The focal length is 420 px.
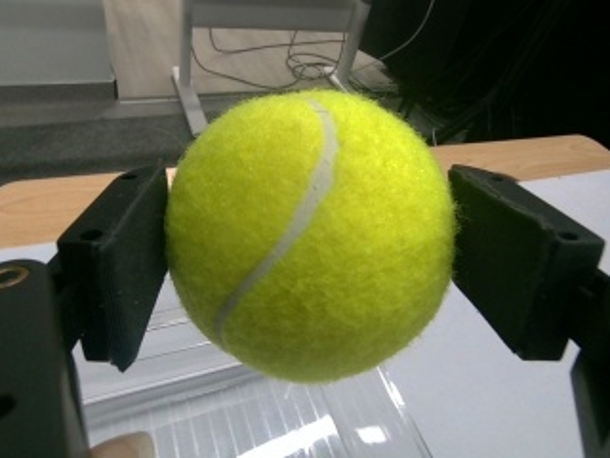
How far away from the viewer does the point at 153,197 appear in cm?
9.4

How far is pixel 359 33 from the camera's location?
1.863 meters

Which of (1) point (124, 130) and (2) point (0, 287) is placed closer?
(2) point (0, 287)

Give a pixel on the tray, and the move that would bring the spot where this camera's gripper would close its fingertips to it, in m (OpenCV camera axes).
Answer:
(258, 422), offset (-0.026, 0.117, 0.132)

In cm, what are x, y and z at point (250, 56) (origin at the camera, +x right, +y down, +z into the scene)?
(-28.5, -89.6, 213.1)

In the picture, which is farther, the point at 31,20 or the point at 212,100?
the point at 212,100

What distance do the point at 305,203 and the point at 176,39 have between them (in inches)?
92.20

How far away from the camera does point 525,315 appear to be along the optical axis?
0.274ft

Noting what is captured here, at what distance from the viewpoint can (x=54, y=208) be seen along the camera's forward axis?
0.343 metres

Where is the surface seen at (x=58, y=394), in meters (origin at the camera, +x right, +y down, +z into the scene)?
(-0.031, 0.020, 0.049)

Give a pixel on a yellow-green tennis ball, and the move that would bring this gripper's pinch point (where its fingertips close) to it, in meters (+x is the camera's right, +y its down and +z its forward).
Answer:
(309, 233), offset (0.003, 0.005, -0.038)

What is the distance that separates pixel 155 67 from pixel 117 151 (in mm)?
649

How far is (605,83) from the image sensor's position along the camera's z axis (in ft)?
4.063

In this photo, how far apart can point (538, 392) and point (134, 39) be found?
7.301 ft

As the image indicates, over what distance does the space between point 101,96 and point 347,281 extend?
1759 mm

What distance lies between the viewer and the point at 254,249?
0.072 m

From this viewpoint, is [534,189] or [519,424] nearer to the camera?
[519,424]

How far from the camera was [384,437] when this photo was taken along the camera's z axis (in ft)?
0.816

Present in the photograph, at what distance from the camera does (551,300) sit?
0.081m
